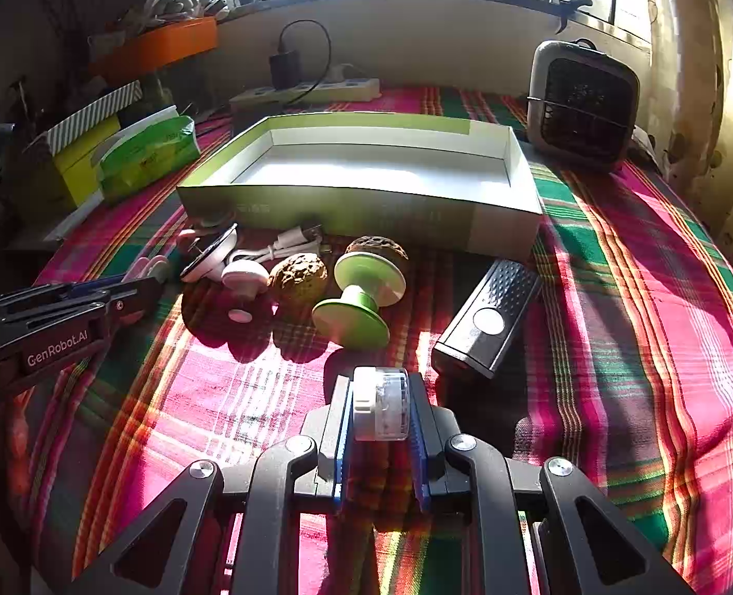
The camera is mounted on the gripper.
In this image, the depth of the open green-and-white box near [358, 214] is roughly 17.6 centimeters.
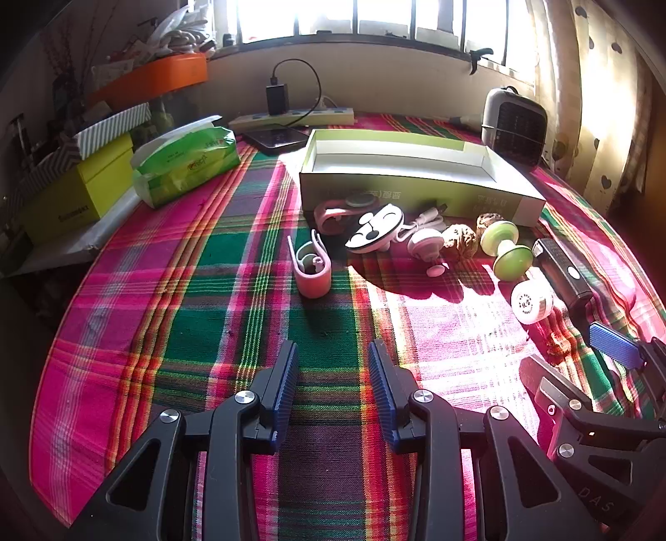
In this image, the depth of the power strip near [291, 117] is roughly 41.8 centimeters.
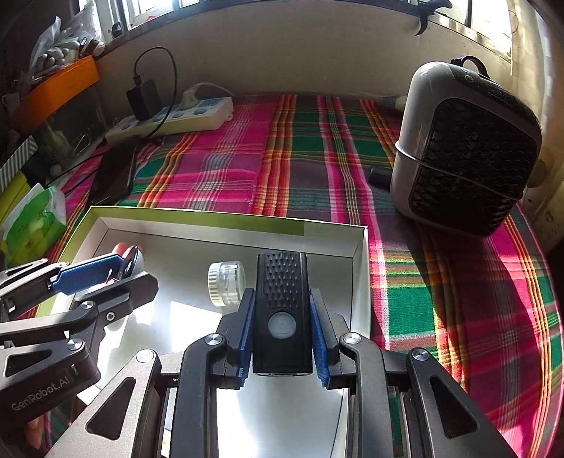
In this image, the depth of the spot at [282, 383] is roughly 10.8 centimeters.
